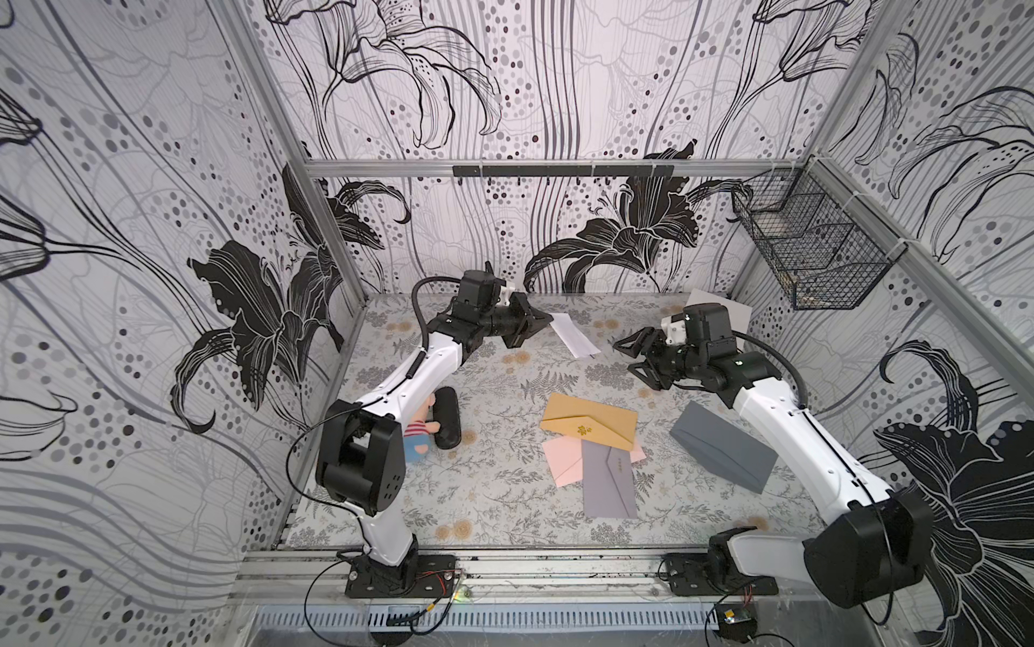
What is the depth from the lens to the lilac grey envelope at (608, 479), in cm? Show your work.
Real span: about 11.3 cm
Opposite edges: (583, 479), (634, 479)
Span in pixels = 634 - 583 = 51 px
Focal length: about 390 px
Distance from the camera = focal length * real span / span in pixels = 390 * 11.3 / 51 = 86.4 cm
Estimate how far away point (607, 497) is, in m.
0.85
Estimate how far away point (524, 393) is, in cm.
101.3
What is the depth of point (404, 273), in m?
1.20
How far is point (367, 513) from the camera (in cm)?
50.2
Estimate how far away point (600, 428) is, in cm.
90.2
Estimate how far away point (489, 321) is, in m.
0.71
